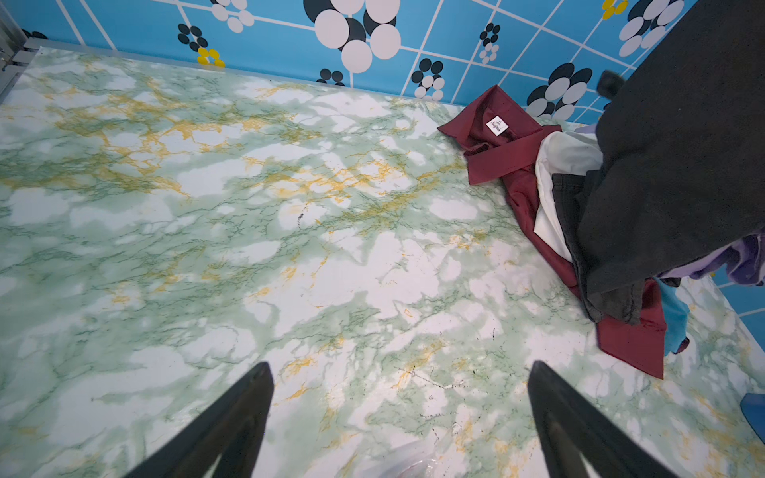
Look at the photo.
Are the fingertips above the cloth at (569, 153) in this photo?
no
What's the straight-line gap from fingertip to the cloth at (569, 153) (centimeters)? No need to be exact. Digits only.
45
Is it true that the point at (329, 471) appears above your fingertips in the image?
no
